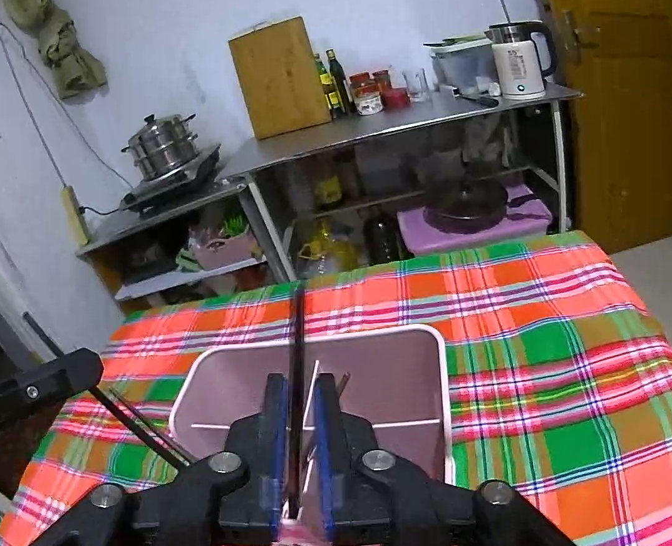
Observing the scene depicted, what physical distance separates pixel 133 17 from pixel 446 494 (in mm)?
1791

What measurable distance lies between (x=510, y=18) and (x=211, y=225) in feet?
4.706

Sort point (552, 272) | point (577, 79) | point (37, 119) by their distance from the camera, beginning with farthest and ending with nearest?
point (37, 119) > point (577, 79) > point (552, 272)

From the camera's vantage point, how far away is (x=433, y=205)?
133.7cm

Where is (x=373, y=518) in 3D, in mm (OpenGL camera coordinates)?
(9, -48, -65)

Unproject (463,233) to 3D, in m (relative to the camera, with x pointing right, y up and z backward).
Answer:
(0.422, 0.133, -1.227)

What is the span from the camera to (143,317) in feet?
1.947

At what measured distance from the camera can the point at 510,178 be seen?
1367mm

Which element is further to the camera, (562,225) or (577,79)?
(562,225)

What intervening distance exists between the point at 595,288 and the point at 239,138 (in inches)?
57.26

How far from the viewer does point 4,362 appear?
6.409 feet

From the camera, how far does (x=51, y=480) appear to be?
31.7 cm

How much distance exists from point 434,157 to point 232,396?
1350mm

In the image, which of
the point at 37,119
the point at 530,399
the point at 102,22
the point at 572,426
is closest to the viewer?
the point at 572,426

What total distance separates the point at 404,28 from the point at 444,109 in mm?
454

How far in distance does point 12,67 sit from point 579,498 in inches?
71.44

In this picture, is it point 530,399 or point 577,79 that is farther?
point 577,79

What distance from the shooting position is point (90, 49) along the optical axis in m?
1.222

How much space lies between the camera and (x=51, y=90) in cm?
112.3

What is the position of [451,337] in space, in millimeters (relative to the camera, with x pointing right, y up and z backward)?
(116, -63, -370)

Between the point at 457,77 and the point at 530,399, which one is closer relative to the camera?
the point at 530,399

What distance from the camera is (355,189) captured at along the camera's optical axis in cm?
148.7

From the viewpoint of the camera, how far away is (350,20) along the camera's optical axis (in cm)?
124.1
